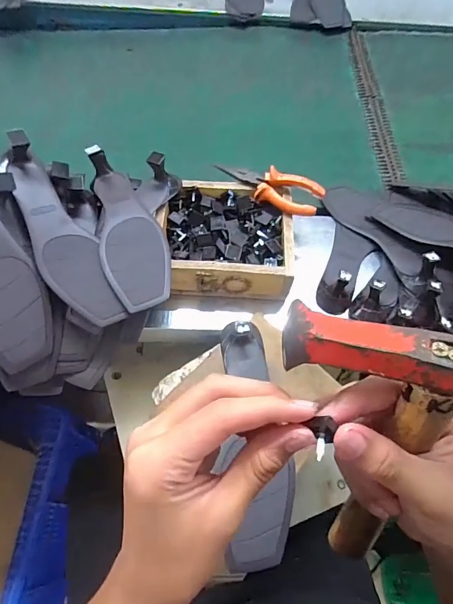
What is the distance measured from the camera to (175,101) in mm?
799

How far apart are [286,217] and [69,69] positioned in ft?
2.208

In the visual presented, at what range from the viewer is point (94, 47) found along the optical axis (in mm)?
874

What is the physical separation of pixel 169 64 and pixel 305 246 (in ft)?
1.799

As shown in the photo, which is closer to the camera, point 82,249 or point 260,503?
point 260,503

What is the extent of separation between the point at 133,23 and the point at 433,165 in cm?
73.1

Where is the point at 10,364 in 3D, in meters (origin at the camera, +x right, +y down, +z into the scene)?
(-0.232, 0.067, 0.415)

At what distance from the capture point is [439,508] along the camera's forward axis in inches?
7.57

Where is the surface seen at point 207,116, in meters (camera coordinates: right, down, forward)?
(-0.039, -0.382, 0.794)

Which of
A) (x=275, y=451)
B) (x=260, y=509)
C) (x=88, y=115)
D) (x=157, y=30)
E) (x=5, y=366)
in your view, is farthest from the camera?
(x=157, y=30)

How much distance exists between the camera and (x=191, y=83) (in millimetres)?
802

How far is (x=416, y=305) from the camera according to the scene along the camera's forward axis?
0.491 m

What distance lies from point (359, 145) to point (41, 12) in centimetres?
78.0

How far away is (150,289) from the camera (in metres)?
0.445

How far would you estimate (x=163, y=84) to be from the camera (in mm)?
811

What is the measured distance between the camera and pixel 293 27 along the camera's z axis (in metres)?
0.880

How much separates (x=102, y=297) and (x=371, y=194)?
0.454m

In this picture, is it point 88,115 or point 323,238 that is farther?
point 88,115

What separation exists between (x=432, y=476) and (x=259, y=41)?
929 millimetres

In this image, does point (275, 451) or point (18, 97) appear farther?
point (18, 97)

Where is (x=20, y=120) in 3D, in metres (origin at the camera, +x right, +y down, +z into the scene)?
(-0.418, -0.367, 0.780)

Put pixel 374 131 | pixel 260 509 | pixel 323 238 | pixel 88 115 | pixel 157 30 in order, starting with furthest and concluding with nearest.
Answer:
pixel 157 30 → pixel 88 115 → pixel 374 131 → pixel 323 238 → pixel 260 509

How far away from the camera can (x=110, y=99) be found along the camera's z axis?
812mm
